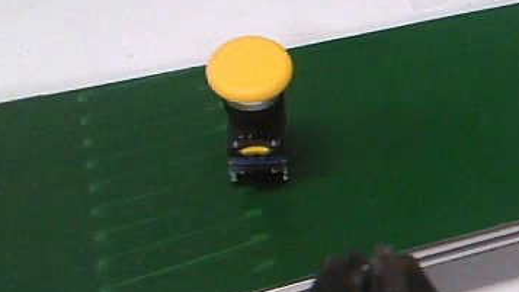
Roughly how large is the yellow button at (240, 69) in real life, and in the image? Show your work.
Actual span ≈ 3.7 cm
Opposite edges: (207, 69), (292, 69)
Span in pixels = 292 − 207 = 85 px
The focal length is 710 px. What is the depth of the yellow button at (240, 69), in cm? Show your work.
Distance from the camera = focal length × actual span / span in pixels = 710 × 3.7 / 85 = 30.9 cm
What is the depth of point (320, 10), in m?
0.545
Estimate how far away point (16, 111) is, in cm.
38.7
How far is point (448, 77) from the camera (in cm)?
41.8
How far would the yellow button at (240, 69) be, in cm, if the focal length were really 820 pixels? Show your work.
Distance from the camera = focal length × actual span / span in pixels = 820 × 3.7 / 85 = 35.7 cm
